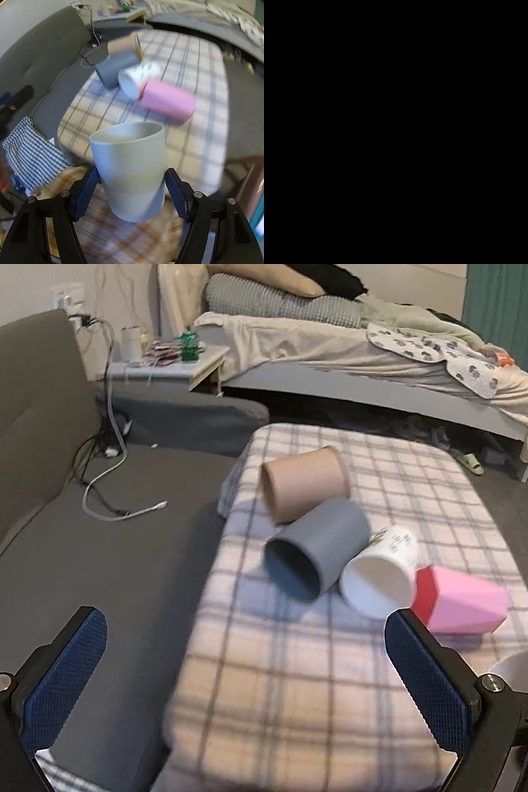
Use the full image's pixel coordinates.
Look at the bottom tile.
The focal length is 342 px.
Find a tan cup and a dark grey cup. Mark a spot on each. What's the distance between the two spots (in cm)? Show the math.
Tan cup: at (305, 481), depth ≈ 37.1 cm
Dark grey cup: at (316, 556), depth ≈ 28.4 cm
Offset across the image ≈ 7.1 cm
Depth offset = 37.1 - 28.4 = 8.7 cm
Straight-line distance = sqrt(offset across the image^2 + depth offset^2) = sqrt(7.1^2 + 8.7^2) = 11.2 cm
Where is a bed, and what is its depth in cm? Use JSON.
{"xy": [367, 367], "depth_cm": 142.4}
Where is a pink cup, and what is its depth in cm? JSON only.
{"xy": [462, 601], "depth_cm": 25.0}
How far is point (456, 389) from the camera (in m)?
1.351
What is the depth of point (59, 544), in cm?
64.9
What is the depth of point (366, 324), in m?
1.533
